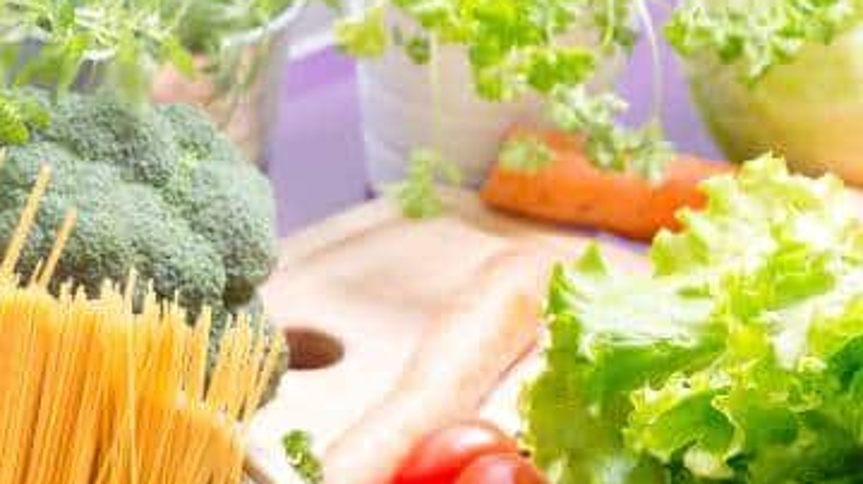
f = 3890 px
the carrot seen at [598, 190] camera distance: 143.4 cm
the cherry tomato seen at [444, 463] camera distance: 124.8 cm
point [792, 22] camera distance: 138.9 cm
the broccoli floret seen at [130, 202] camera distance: 120.7 cm
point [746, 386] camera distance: 113.2 cm
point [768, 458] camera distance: 113.3 cm
